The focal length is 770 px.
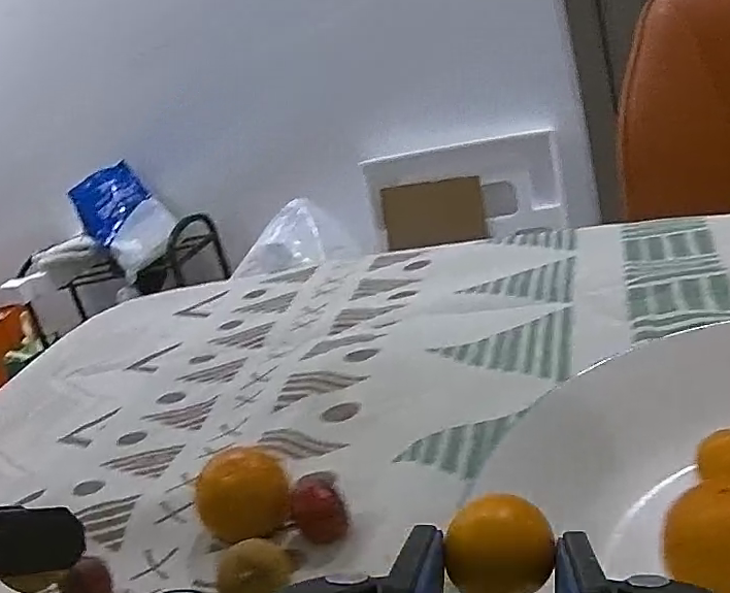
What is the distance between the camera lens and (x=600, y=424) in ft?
0.862

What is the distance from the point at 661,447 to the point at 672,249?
22.4cm

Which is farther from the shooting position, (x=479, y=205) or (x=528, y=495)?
(x=479, y=205)

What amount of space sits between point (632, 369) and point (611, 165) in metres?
1.503

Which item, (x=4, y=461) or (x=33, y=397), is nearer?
(x=4, y=461)

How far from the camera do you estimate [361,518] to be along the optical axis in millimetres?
291

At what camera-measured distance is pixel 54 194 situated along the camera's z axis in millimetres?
2239

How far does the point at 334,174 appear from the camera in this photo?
192.4 centimetres

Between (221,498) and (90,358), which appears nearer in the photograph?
(221,498)

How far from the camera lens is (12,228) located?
2352 millimetres

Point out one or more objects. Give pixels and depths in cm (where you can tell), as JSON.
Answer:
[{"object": "brown fruit", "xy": [87, 584]}, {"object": "yellow-green fruit", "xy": [254, 573], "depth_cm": 25.8}]

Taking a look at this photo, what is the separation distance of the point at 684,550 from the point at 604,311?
0.211 m

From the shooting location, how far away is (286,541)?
0.297 meters

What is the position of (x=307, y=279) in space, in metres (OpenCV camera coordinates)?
(-0.043, -0.013, 0.578)

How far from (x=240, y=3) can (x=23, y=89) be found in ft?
2.601

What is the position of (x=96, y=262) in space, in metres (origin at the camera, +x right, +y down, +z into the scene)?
(-0.771, -0.106, 2.108)

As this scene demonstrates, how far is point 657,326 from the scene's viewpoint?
0.356m

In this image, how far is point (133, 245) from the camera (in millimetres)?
1960
